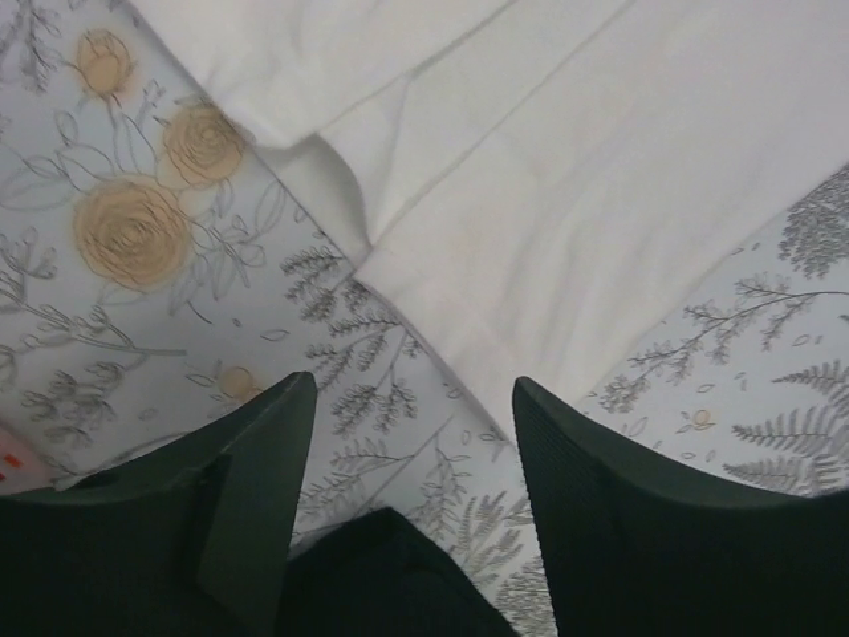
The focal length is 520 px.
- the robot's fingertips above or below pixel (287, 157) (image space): Below
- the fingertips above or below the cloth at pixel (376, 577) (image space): Above
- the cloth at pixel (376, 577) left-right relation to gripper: Left
